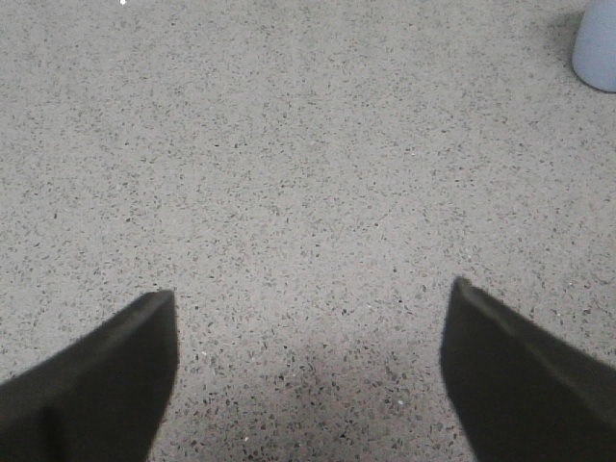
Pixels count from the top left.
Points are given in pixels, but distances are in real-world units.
* **Euclidean distance pixel (82, 40) to pixel (278, 46):** 167 mm.
* **camera-nearest of pixel (398, 218) and pixel (278, 46):** Pixel (398, 218).
* **dist pixel (398, 218) to pixel (409, 79):** 127 mm.
